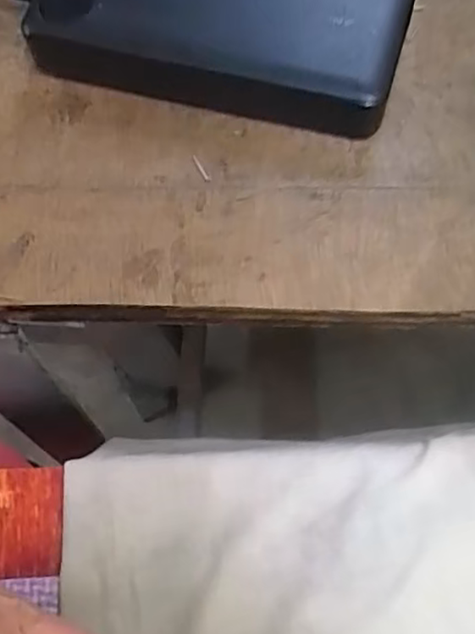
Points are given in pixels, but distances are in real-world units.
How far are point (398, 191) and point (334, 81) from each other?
0.162 feet

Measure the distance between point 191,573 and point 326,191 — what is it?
0.503ft

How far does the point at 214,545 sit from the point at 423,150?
174mm

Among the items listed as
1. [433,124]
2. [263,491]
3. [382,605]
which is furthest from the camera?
[433,124]

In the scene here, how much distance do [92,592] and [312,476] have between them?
0.089 metres

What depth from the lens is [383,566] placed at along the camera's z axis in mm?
223

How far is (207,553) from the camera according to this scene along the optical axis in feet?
0.751

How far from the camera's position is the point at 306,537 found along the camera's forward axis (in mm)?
231

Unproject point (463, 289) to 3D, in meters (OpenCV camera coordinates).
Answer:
(0.083, -0.010, 0.240)

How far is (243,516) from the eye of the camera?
235mm

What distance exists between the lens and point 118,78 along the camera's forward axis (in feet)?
0.926

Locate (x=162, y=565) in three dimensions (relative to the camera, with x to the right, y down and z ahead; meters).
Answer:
(-0.026, 0.088, 0.228)

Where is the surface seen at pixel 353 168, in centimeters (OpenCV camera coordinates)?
(4.7, -6.0, 26.5)

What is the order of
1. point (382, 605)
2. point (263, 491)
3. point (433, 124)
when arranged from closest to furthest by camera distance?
1. point (382, 605)
2. point (263, 491)
3. point (433, 124)

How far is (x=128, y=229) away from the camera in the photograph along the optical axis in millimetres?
257

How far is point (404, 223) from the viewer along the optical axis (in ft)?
0.830

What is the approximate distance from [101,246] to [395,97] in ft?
0.458

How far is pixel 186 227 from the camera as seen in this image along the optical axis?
0.256m

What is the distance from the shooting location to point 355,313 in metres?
0.241

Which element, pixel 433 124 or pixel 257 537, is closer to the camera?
pixel 257 537

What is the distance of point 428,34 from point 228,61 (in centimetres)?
10.2

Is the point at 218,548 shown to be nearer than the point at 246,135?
Yes

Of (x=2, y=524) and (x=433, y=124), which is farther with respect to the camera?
(x=433, y=124)
